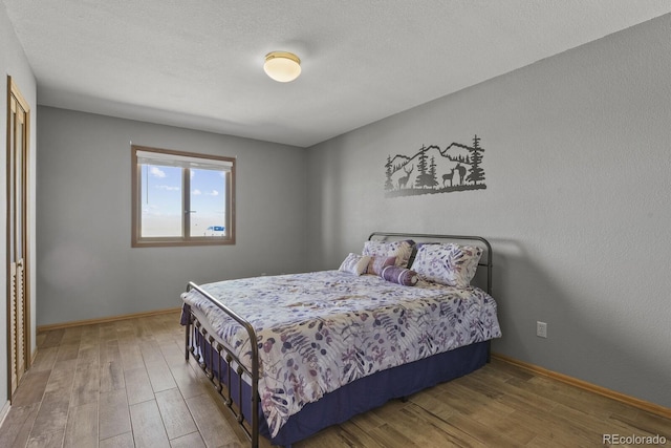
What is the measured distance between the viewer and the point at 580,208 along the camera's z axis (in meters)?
2.47

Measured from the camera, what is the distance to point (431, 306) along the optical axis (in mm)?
2408

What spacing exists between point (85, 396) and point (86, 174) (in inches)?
104

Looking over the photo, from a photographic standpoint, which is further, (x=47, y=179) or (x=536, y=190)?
(x=47, y=179)

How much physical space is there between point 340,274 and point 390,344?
1.46 m

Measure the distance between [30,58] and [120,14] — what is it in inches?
47.8

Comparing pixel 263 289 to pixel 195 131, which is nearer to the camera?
pixel 263 289

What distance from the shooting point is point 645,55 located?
2.17 metres

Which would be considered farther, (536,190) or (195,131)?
(195,131)

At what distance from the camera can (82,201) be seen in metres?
3.85

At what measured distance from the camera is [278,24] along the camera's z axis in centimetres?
217

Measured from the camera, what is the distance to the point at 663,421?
2035mm

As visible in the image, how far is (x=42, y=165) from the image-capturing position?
364 cm

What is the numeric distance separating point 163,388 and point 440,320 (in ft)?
6.84

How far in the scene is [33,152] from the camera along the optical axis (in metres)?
3.05

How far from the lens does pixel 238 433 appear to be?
190 cm

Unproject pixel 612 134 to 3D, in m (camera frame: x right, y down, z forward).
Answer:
(1.94, -0.62, 2.31)

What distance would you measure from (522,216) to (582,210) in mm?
424

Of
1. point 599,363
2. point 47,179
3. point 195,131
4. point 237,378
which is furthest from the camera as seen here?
point 195,131

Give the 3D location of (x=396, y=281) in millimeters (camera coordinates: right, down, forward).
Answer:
(553, 519, 2986)

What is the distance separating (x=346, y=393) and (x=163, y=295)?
3.31 m

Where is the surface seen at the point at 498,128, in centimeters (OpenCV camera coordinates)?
(146, -85, 296)

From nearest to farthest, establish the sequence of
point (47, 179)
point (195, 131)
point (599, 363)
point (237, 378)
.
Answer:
point (237, 378)
point (599, 363)
point (47, 179)
point (195, 131)
